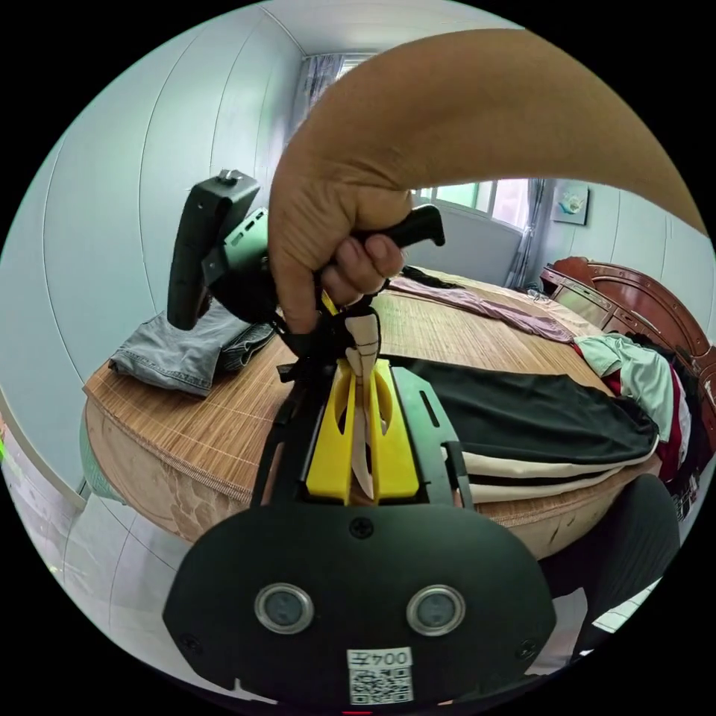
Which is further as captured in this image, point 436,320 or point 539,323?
point 539,323

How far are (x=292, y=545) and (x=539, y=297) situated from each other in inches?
99.75

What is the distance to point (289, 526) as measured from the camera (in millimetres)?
45

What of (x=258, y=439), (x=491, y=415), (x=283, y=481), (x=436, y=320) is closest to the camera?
(x=283, y=481)

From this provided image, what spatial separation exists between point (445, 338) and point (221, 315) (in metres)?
0.625

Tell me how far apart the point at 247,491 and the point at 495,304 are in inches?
50.22

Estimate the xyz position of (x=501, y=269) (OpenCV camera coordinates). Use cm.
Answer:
(182.9, -124.0, 221.0)

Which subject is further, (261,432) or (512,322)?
(512,322)

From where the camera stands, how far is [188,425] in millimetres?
257

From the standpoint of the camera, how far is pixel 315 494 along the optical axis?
2.40 inches

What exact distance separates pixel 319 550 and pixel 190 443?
1.028 ft

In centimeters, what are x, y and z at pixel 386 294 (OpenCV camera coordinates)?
(11.1, -29.9, 86.6)

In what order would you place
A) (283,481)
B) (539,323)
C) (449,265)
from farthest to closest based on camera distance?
(449,265) → (539,323) → (283,481)

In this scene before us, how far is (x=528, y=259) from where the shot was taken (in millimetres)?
1999

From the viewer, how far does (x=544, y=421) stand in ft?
1.074

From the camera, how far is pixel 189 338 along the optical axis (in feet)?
1.268

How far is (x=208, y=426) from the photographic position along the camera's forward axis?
0.265 metres

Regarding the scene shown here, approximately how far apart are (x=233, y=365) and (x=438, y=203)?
2720 millimetres

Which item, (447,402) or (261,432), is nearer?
(261,432)

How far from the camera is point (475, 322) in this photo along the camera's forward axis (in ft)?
2.471

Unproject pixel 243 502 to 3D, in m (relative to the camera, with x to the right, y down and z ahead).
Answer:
(-0.137, 0.160, 0.192)

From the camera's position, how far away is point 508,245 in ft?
6.717

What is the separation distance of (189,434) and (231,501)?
12.8 cm
